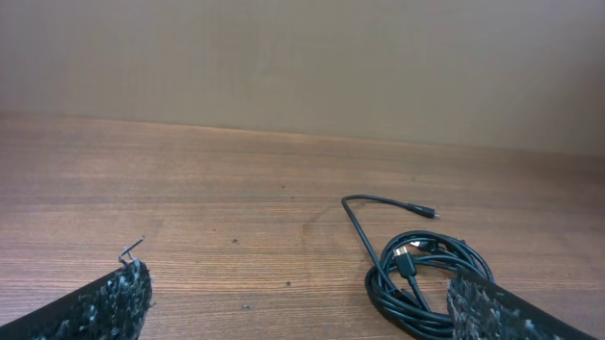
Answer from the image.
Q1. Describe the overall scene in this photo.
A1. A coiled black cable with visible connectors lies on a brown wood-grain surface, with a plain pale wall behind it. Dark, textured gripper fingers show at the lower left and lower right edges.

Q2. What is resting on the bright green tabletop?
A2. The tabletop is brown wood-grain, not green; a cable is on it.

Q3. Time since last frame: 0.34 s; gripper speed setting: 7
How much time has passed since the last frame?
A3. 0.34 s

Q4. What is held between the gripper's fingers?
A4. Nothing; the fingers are open and apart.

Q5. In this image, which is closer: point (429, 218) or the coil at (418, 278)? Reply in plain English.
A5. The coil at (418, 278) is closer to the camera.

